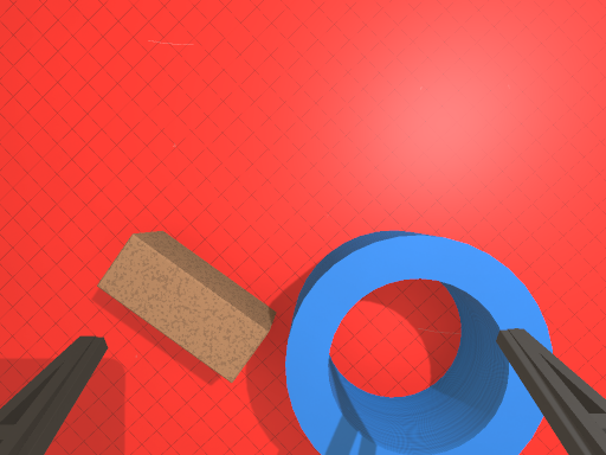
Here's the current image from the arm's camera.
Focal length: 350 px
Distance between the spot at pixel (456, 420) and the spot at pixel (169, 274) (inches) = 5.9
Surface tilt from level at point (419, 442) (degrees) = 90
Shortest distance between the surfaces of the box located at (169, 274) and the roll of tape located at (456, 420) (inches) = 0.4
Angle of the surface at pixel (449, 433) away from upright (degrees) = 0
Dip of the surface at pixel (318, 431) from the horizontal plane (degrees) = 0
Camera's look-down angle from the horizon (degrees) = 87
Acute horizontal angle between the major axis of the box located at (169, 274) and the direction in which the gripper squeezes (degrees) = 36
